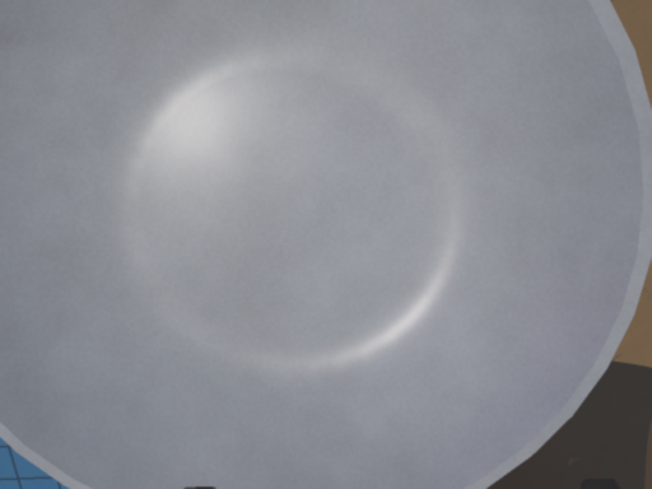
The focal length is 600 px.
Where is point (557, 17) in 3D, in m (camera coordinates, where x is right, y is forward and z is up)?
(0.042, 0.110, 0.041)

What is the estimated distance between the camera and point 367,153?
141 mm

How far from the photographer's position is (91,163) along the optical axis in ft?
0.461

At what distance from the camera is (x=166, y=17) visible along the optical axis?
127 millimetres

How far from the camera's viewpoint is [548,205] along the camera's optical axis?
0.132 m

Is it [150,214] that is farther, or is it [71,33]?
[150,214]

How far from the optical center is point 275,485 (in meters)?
0.153

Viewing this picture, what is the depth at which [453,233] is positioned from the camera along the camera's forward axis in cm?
14.7

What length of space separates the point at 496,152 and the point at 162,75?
0.076 metres

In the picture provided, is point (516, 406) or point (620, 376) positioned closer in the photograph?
point (516, 406)

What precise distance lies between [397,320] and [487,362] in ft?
0.080

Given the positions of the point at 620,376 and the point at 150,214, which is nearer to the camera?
the point at 150,214

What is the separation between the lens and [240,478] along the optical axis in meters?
0.153

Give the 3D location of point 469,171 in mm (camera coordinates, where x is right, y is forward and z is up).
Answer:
(33, 140, 17)

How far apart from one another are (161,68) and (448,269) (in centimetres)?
8.2

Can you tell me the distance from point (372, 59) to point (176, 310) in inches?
3.10

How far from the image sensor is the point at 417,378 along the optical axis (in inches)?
6.05
